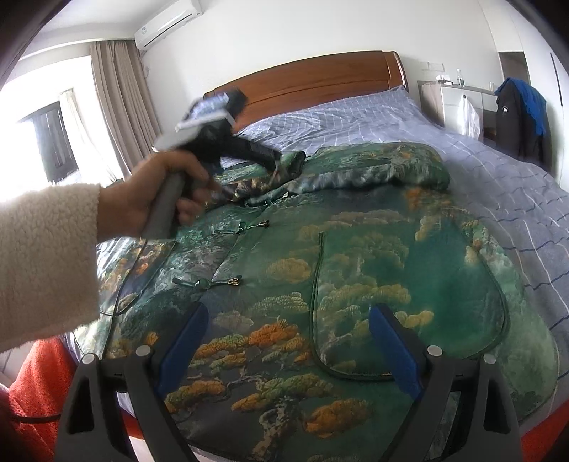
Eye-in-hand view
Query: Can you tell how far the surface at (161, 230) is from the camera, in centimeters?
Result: 18.6
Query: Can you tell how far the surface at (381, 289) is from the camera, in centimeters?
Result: 13.9
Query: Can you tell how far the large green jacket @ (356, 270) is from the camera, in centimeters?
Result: 15.9
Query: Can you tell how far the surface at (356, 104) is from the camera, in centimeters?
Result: 133.1
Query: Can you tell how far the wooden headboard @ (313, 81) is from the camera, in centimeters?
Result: 144.1
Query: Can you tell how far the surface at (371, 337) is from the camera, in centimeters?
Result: 11.5
